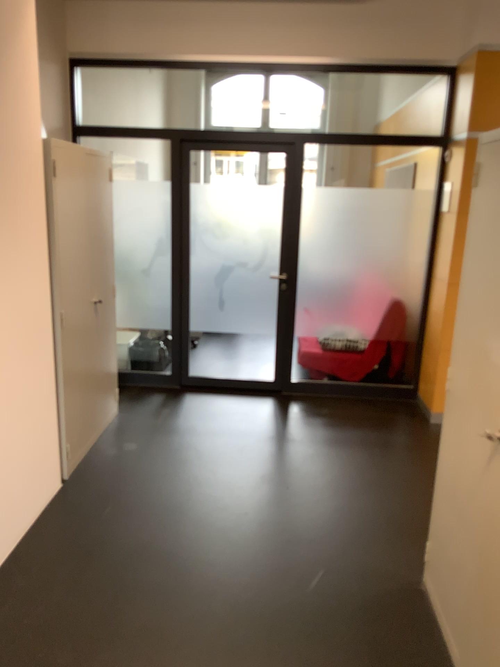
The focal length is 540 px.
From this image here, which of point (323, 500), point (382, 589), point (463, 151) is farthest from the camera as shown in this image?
point (463, 151)

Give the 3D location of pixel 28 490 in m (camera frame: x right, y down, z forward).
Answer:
(-1.08, 0.80, 2.66)

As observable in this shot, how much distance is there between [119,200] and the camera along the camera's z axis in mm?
4469

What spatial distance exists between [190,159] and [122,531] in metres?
2.91

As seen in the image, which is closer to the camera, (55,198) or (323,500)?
(55,198)

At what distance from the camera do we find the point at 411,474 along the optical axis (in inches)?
132

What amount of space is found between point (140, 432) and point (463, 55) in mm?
3551

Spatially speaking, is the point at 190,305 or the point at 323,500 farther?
the point at 190,305

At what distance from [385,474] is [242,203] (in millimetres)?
2370

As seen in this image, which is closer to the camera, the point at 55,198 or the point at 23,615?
the point at 23,615

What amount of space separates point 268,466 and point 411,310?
194 centimetres

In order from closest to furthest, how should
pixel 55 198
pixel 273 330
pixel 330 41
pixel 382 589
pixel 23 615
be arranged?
pixel 23 615
pixel 382 589
pixel 55 198
pixel 330 41
pixel 273 330

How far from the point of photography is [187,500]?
3.00m

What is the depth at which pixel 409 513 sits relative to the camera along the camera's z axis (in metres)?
2.93

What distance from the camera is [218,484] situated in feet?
10.4

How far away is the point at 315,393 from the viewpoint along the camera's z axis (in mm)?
4629

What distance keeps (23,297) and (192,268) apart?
212 cm

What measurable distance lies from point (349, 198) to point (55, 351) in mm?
2645

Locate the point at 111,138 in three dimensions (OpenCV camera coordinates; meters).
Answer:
(-1.08, -1.48, 4.30)

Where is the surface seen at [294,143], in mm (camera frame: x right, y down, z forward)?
(355, -1431, 4266)

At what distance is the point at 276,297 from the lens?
14.9ft

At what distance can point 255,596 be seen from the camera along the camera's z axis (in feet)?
7.56

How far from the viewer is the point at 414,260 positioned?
441 centimetres
